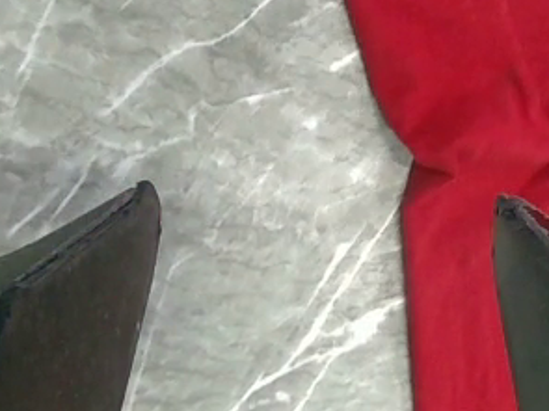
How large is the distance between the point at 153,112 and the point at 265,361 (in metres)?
0.128

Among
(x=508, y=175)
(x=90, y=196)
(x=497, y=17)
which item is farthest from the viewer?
(x=508, y=175)

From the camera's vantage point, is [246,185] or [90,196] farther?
[246,185]

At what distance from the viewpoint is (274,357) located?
13.73 inches

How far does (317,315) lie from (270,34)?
0.443 ft

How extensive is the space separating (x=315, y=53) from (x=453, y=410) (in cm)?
21.7

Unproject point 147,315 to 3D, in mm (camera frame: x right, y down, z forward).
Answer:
(-51, 44, 313)

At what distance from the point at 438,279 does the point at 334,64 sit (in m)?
0.128

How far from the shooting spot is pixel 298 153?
330 mm

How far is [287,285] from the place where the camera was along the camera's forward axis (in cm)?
34.3

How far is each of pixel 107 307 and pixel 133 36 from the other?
0.179 meters

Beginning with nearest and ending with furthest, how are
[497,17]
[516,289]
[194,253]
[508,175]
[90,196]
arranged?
[516,289] < [90,196] < [194,253] < [497,17] < [508,175]

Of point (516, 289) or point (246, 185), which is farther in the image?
point (246, 185)

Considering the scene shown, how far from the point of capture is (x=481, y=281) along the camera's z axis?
395 millimetres

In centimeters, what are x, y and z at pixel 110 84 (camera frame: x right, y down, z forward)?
(-6.2, -4.7, 28.3)

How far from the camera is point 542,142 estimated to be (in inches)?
15.25

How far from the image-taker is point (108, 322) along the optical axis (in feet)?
0.417

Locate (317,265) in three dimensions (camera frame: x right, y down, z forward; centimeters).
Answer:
(2.1, 2.7, 34.8)

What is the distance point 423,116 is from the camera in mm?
342

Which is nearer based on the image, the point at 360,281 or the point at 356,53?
the point at 356,53

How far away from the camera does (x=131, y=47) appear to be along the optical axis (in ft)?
0.929

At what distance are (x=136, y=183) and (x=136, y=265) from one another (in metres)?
0.159

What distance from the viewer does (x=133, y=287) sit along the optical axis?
0.140 meters
